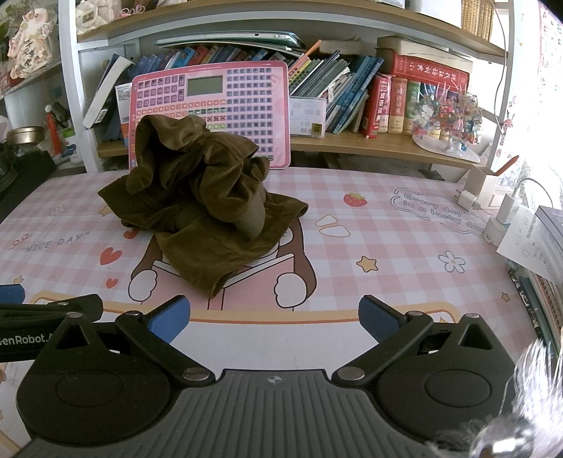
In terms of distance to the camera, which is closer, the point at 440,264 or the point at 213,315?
the point at 213,315

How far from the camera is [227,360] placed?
200 millimetres

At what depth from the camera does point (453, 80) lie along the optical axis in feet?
1.363

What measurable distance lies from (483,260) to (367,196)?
8.32 inches

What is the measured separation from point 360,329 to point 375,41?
639 millimetres

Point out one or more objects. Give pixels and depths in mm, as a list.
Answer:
- pen holder [489, 197]: 372 mm

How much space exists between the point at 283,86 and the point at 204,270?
369 millimetres

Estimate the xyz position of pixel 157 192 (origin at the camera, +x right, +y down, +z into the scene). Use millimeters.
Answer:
(-141, -52, 299)

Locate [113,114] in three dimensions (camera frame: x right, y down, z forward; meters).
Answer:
(-0.378, -0.287, 0.495)

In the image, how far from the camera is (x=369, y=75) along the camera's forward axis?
0.429 meters

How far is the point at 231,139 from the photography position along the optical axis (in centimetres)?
29.0

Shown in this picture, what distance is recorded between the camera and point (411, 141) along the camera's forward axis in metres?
0.523

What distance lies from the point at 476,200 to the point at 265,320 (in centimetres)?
42.7

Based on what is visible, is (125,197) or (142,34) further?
(142,34)

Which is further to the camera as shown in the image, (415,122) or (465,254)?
(415,122)

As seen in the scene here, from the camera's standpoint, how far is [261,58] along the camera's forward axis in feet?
1.403

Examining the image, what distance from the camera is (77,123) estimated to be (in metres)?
0.425

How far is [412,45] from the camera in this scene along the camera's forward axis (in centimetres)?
36.9
